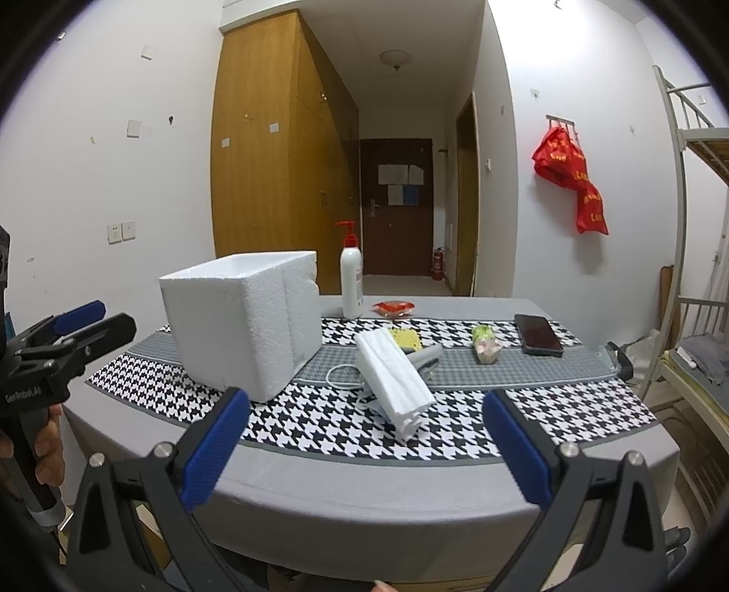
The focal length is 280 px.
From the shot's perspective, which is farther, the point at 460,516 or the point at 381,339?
the point at 381,339

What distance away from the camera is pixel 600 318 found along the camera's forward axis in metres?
1.333

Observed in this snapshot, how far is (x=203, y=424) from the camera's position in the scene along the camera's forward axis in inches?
3.03

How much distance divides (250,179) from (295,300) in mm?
1501

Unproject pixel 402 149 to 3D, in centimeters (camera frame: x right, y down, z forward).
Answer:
(52.7, -230.2, 350.3)

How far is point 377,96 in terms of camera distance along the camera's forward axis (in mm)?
2938

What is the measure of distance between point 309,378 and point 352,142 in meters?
3.595

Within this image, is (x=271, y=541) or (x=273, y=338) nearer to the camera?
(x=271, y=541)

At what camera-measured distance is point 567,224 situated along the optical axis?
1.200 meters

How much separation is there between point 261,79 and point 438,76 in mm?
2093

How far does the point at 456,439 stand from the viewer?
0.259 metres

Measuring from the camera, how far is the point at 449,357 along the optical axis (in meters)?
0.422

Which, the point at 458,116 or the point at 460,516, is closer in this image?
the point at 460,516

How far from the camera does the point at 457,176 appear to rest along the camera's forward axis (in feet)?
8.776

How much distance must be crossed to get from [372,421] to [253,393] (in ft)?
0.494

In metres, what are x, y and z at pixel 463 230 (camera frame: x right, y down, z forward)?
(1.041, -0.838, 2.747)

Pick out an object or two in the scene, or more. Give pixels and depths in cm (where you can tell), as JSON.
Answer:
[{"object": "grey cloth", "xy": [426, 355], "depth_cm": 32.6}, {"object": "white pump bottle", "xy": [352, 278], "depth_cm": 55.1}, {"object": "bunk bed", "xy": [680, 220]}, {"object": "black phone", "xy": [538, 334], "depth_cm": 45.1}, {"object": "white cable", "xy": [342, 378]}, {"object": "table", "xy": [365, 492], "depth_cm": 20.4}]

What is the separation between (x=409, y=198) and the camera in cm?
374.0
